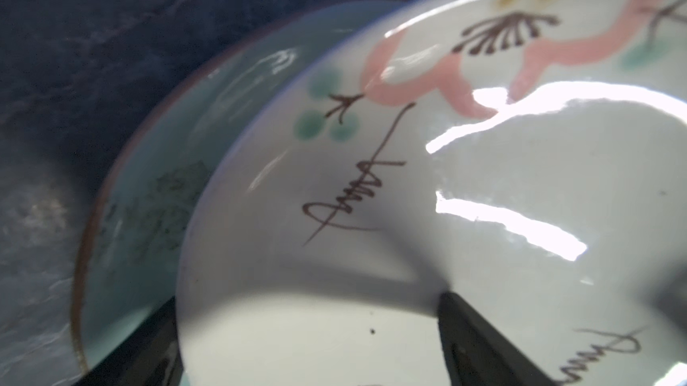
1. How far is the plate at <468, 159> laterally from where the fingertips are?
44 millimetres to the right
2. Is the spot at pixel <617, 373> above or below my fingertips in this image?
below
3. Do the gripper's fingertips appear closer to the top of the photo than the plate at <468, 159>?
no
